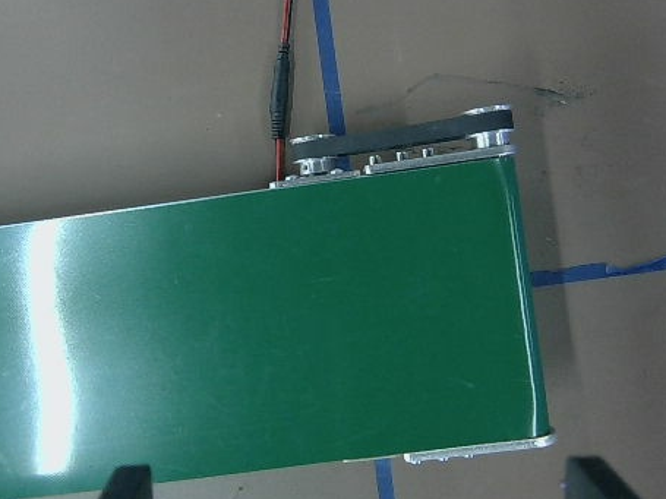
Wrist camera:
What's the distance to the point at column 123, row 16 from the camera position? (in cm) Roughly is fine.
About 42 centimetres from the camera.

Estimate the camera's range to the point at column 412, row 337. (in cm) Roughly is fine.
Roughly 37 centimetres.

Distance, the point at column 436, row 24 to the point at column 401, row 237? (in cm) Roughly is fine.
My estimate is 15 centimetres.

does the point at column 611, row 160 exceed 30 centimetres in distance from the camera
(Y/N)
Y

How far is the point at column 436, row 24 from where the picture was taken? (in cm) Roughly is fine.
Roughly 42 centimetres.

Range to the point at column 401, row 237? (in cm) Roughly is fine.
I'd say 37 centimetres.

